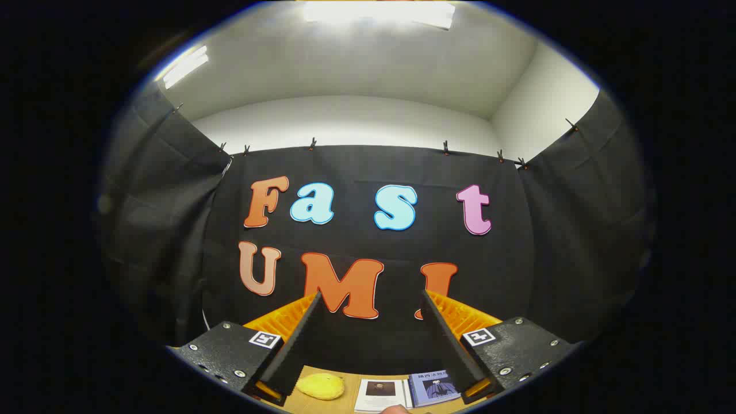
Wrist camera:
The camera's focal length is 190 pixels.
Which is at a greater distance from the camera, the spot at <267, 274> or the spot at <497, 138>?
the spot at <497, 138>
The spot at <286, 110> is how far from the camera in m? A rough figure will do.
2.12 m
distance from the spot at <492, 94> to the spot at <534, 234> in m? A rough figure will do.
2.49 m
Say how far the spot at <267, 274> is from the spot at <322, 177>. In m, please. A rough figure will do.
0.67 m
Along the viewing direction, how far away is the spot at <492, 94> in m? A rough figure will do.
1.75 m
